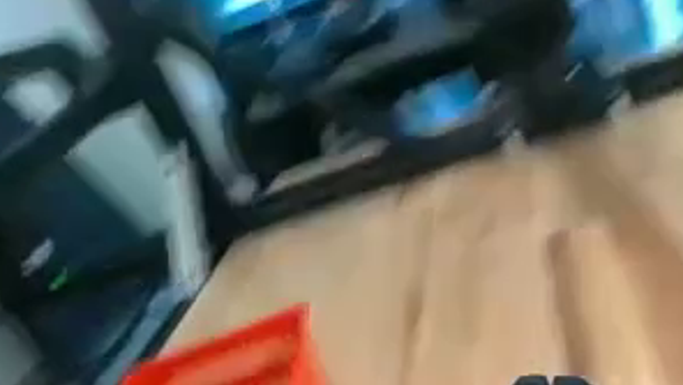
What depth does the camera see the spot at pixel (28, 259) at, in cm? ~88.8 cm
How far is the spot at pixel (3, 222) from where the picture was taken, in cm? ~87.5 cm
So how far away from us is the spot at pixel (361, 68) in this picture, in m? ~1.120 m
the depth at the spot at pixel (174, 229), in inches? ~30.0 in
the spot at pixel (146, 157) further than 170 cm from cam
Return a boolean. False
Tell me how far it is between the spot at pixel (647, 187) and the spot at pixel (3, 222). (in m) ~0.673 m
